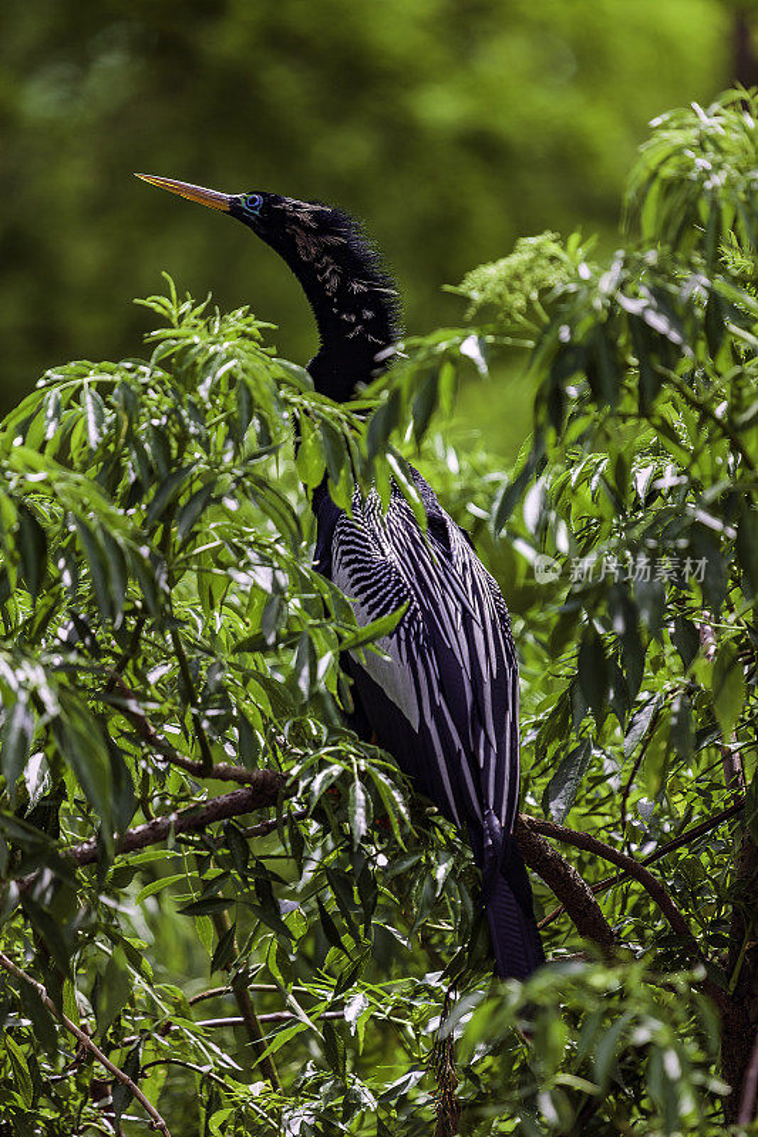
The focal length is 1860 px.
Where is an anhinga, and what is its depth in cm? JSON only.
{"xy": [411, 567], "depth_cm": 161.2}
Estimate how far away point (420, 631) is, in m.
1.54
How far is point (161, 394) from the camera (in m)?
1.12
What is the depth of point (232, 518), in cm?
112.7
